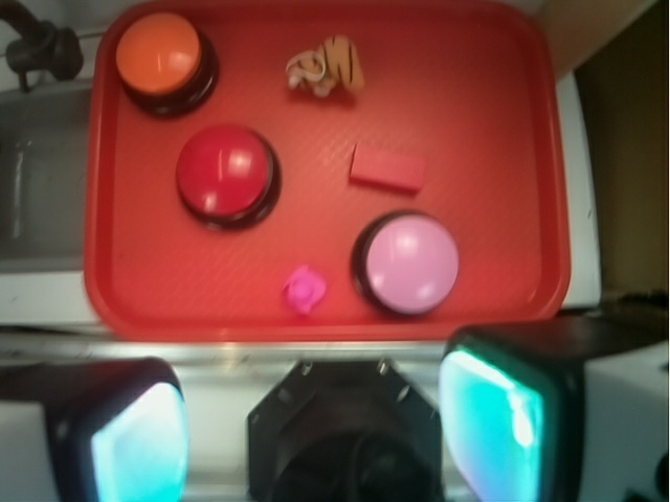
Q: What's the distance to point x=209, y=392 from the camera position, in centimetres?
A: approx. 27.6 centimetres
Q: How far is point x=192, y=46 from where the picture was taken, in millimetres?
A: approx. 264 millimetres
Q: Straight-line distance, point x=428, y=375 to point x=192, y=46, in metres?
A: approx. 0.326 metres
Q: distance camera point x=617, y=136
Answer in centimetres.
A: approx. 27.8 centimetres
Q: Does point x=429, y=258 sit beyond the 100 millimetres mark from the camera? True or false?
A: true
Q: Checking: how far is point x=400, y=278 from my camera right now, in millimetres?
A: approx. 256 millimetres
